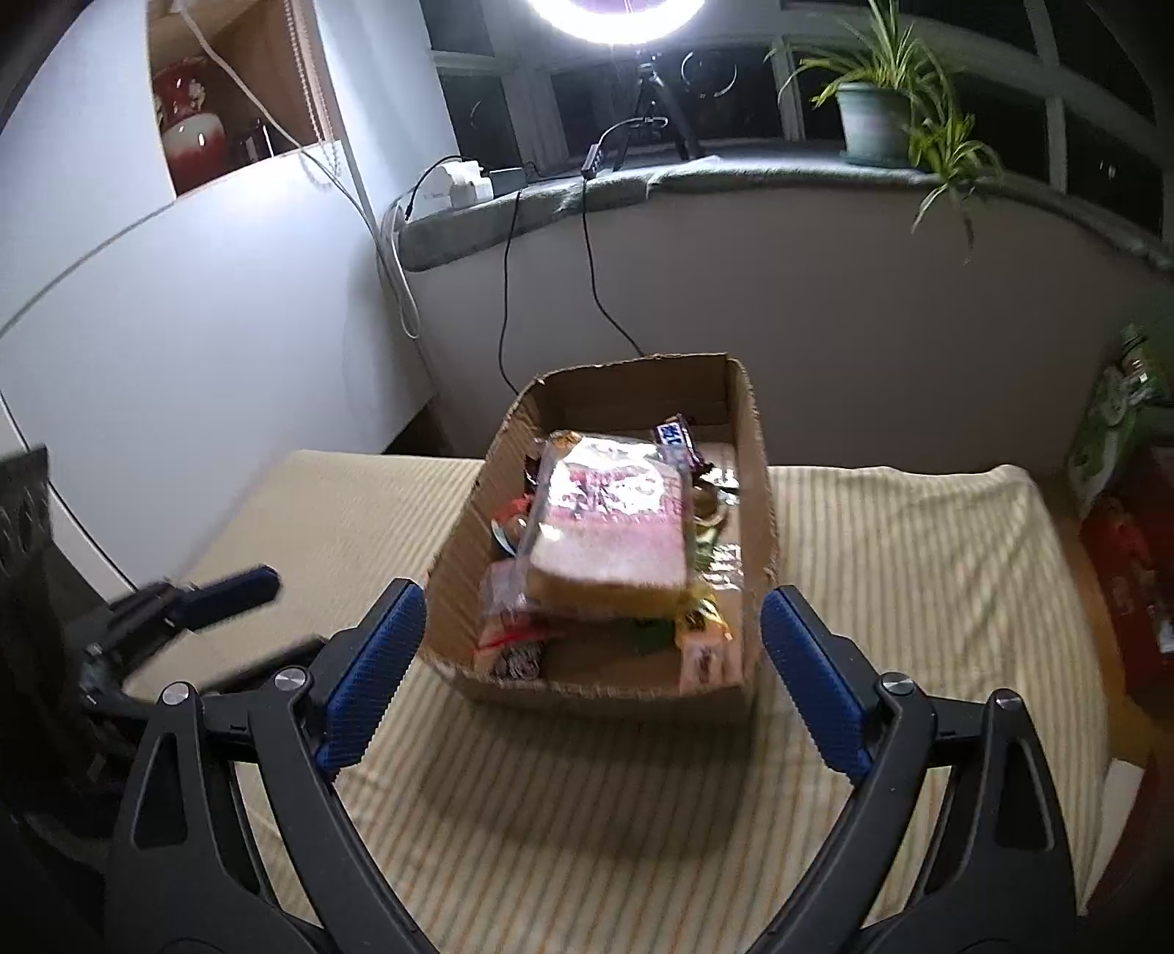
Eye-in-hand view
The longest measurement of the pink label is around 7 centimetres.
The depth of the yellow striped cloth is 23 centimetres.
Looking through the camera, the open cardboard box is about 17 centimetres away.
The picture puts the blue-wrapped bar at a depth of 30 centimetres.
